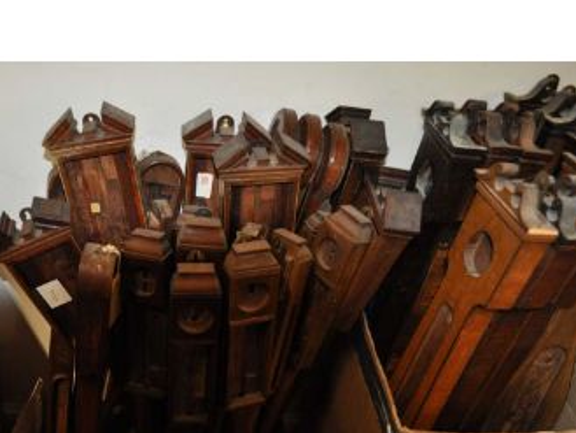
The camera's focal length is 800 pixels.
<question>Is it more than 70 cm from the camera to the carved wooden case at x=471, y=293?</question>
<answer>yes</answer>
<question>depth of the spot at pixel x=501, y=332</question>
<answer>106.2 cm</answer>
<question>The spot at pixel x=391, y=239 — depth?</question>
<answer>104.0 cm</answer>
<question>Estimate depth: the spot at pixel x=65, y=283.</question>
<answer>115.9 cm</answer>
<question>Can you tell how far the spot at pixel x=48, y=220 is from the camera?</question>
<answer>114.8 cm</answer>
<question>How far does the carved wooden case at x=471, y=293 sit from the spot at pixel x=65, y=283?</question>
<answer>55.9 cm</answer>
